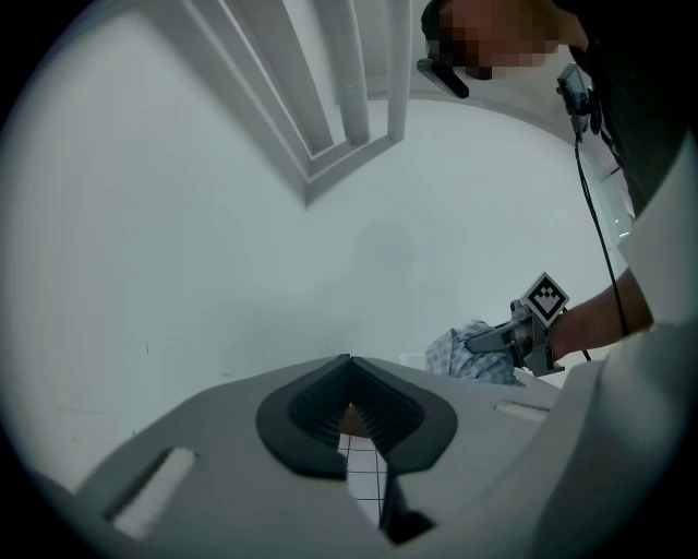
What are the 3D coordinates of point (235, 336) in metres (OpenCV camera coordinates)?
(-0.290, 0.152, 0.354)

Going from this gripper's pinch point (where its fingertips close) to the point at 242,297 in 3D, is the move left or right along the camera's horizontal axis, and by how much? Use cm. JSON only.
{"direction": "left", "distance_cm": 29.4}

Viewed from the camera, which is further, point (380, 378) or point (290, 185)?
point (290, 185)

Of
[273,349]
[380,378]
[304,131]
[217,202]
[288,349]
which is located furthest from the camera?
[304,131]

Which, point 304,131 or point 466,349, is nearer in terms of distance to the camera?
point 466,349

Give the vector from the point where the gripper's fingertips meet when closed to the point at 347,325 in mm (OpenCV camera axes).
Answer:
(-18, 154, 566)

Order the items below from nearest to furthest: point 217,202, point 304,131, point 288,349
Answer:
point 217,202, point 288,349, point 304,131

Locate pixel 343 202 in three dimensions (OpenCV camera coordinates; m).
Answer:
(-0.033, -0.367, 0.769)

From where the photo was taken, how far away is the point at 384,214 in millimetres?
720

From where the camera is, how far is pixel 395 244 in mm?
691

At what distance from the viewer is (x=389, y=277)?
67.5 cm

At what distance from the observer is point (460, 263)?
62.7cm

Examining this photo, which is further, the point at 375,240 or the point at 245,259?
the point at 375,240

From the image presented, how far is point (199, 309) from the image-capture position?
26.5 cm

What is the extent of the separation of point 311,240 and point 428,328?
0.649m

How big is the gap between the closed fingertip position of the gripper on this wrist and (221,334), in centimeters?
37.7

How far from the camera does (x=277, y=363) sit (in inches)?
20.23

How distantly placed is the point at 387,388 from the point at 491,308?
781 millimetres

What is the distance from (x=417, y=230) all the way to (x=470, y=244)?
252 millimetres

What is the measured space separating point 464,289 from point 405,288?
25.6 centimetres

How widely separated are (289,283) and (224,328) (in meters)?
0.332

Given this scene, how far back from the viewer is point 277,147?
0.520 metres

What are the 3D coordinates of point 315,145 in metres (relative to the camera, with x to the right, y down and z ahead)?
(-0.205, -0.796, 0.832)

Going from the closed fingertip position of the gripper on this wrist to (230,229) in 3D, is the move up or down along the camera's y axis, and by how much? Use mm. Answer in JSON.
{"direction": "up", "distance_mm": 172}

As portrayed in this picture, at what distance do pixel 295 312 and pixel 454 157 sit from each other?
114.1 centimetres

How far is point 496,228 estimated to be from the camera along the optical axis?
61.0 centimetres

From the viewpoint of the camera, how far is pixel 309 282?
0.736 m
